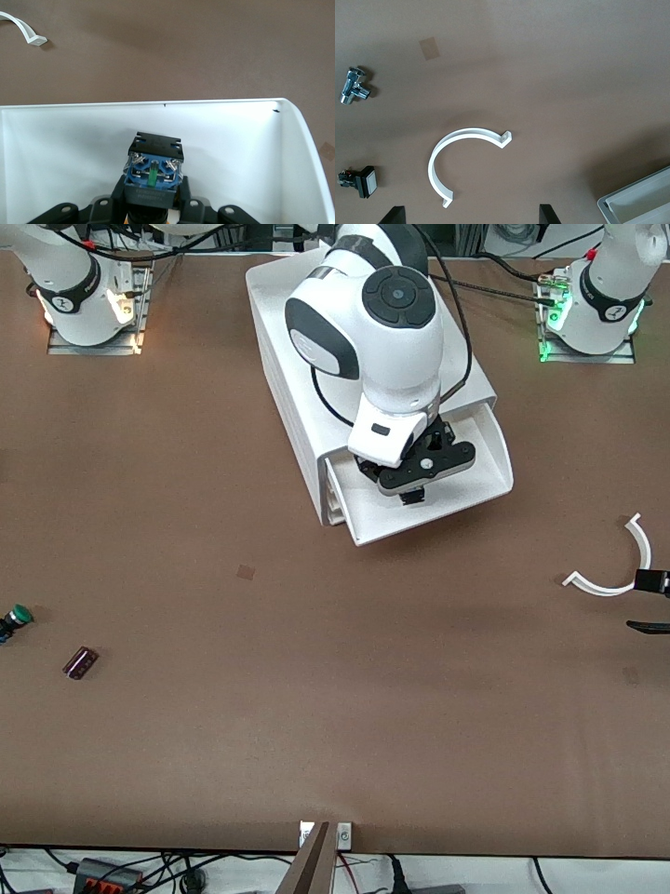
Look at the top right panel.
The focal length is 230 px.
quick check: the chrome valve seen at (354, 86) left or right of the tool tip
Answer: left
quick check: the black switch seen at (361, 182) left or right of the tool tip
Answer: left
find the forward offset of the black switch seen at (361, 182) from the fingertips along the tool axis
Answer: 22.6 centimeters
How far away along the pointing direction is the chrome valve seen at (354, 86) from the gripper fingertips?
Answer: 18.5 centimeters
